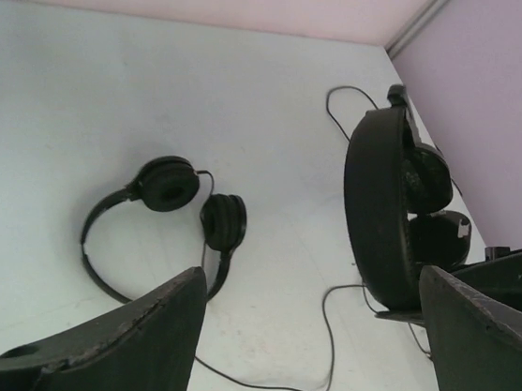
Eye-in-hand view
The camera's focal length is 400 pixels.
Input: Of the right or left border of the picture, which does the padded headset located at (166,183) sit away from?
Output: Right.
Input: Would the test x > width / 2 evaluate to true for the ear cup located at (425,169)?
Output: Yes.
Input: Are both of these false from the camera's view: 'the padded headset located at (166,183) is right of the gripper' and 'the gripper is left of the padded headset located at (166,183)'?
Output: Yes.
